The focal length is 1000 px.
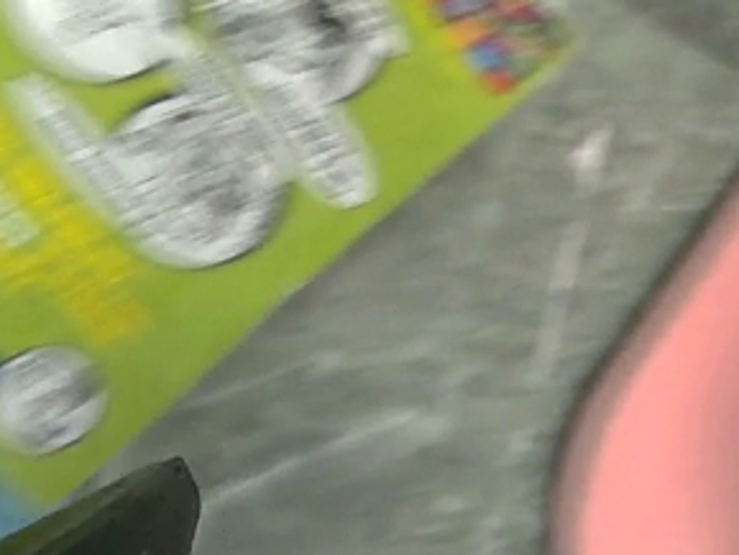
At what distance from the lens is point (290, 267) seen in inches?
10.25

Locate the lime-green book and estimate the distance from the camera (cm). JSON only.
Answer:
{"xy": [75, 85], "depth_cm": 24.4}

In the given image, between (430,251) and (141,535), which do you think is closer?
(141,535)

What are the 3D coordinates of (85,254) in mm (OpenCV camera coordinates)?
(-64, -5, 240)

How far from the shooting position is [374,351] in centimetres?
32.4

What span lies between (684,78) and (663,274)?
75 millimetres

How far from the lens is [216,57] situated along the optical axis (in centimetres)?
26.0

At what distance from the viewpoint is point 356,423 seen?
0.323m

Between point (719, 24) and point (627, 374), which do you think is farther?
point (719, 24)

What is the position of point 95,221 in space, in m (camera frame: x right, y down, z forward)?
(-0.062, -0.012, 0.242)

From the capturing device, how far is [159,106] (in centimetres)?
25.2

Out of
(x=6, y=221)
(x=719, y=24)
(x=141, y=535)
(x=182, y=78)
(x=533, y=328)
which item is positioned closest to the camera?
(x=141, y=535)

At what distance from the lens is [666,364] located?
34.7 centimetres

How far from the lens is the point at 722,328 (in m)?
0.359

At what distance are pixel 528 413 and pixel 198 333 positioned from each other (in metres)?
0.147

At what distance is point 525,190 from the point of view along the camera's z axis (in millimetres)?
347

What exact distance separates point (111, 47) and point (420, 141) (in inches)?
3.25

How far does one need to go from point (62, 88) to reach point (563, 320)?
18.9cm
